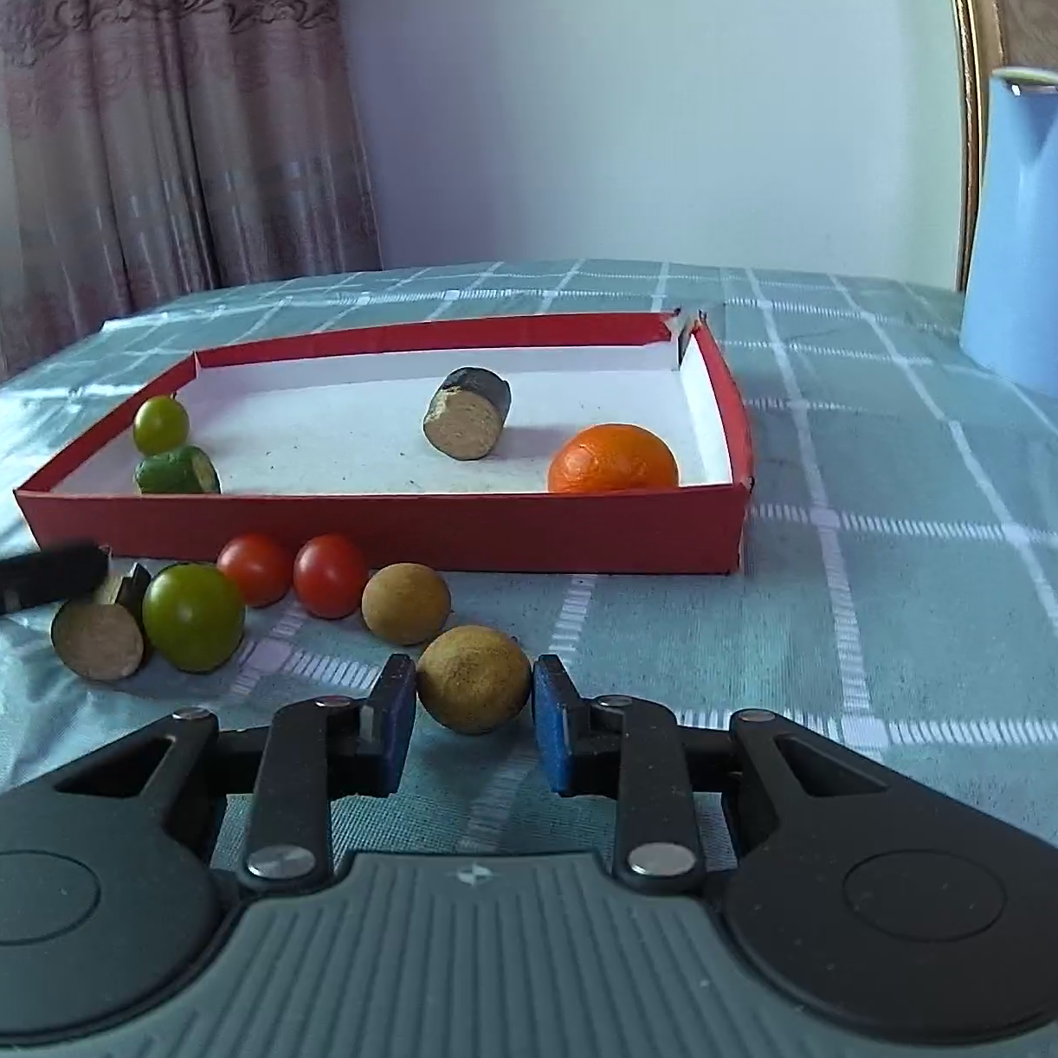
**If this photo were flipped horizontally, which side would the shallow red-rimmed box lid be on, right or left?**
Left.

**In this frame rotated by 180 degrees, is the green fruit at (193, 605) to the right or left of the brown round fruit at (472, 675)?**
Right.

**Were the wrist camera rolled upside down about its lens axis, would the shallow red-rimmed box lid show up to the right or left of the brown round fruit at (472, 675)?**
Left.

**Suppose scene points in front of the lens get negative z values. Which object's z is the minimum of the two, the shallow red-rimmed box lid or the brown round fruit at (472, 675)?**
The shallow red-rimmed box lid.

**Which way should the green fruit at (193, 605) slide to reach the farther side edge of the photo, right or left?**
Right.

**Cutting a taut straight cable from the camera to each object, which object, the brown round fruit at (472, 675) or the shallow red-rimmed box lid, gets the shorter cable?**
The brown round fruit.

